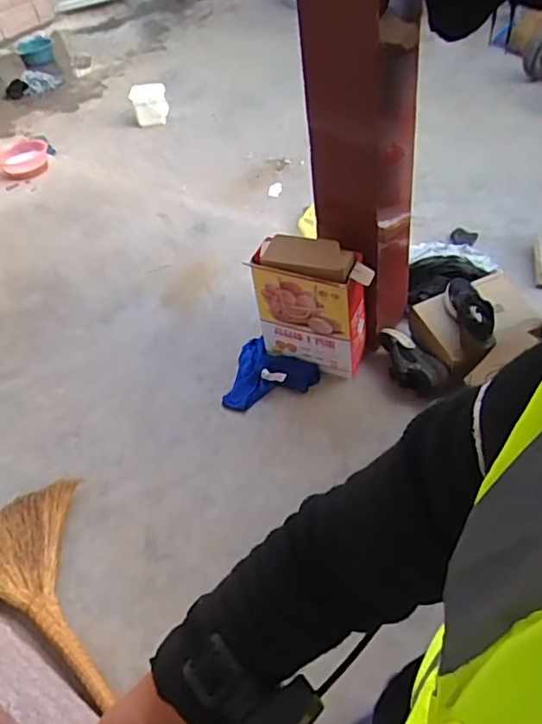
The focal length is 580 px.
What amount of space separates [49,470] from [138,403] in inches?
14.06

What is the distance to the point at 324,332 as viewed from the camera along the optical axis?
68.16 inches

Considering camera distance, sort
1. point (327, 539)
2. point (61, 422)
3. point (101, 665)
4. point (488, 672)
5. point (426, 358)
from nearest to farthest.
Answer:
point (488, 672)
point (327, 539)
point (101, 665)
point (426, 358)
point (61, 422)

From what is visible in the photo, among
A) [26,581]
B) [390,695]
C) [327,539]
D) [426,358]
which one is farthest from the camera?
[426,358]

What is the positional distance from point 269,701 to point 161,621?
1059 millimetres

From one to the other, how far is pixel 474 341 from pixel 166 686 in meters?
1.421

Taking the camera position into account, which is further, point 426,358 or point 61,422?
point 61,422

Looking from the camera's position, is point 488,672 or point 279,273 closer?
point 488,672

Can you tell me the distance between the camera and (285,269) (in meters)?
1.623

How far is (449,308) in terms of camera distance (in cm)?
170.5

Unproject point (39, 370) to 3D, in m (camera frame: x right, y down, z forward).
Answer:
(-0.862, 0.031, 2.156)

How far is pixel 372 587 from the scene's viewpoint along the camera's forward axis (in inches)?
13.82

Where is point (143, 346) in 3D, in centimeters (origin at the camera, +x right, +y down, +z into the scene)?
(-46.9, -5.9, 213.5)

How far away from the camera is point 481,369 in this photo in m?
1.585

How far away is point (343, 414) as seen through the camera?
1.717 meters

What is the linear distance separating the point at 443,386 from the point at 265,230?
49.46 inches

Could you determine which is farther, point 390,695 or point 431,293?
point 431,293

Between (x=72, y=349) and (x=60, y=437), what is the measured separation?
0.489 meters

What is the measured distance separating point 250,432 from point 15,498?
0.703m

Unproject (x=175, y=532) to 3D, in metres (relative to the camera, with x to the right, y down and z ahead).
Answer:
(-0.252, 0.451, 1.532)

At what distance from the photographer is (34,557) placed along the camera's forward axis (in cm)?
151.7

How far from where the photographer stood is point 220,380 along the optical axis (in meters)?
2.151

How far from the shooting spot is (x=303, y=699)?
0.392 meters
